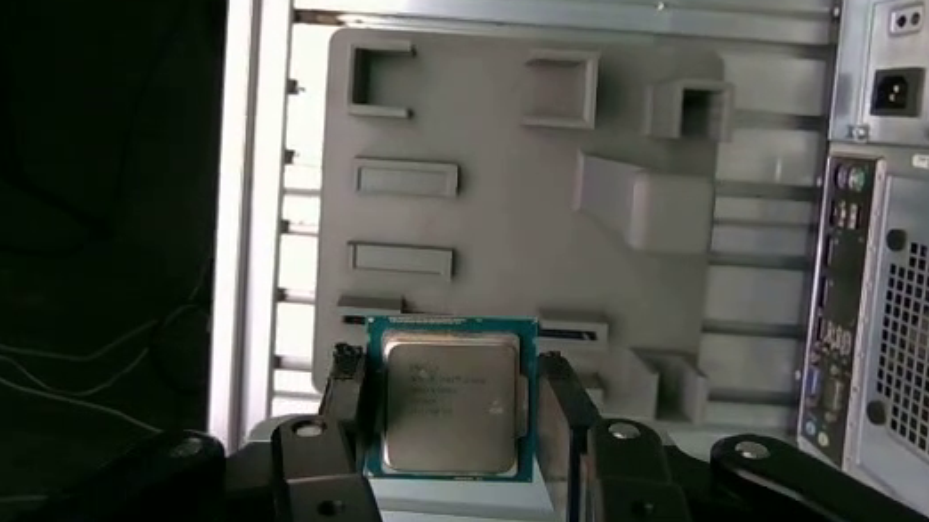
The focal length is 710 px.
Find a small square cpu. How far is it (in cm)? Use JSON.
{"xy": [454, 407], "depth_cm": 15.4}
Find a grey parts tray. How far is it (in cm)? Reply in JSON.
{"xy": [509, 179], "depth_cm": 39.1}
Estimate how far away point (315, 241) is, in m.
0.403
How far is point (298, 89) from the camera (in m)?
0.403
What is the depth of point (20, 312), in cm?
127.3
